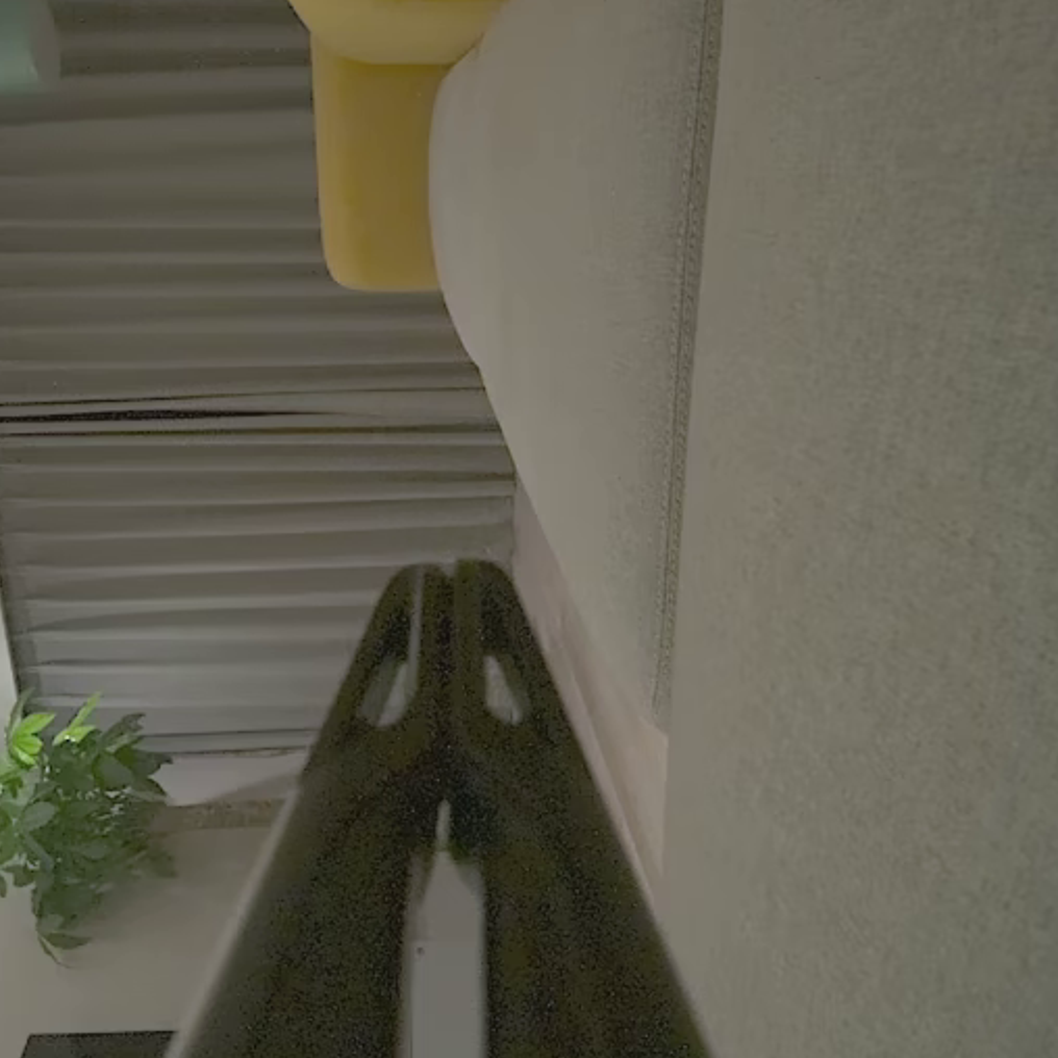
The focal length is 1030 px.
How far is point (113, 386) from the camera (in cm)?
379.2
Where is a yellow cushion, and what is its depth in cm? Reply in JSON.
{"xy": [378, 101], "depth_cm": 262.1}
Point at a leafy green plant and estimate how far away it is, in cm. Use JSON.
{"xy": [63, 809], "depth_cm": 335.7}
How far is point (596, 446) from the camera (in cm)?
68.9
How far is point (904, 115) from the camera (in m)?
0.224
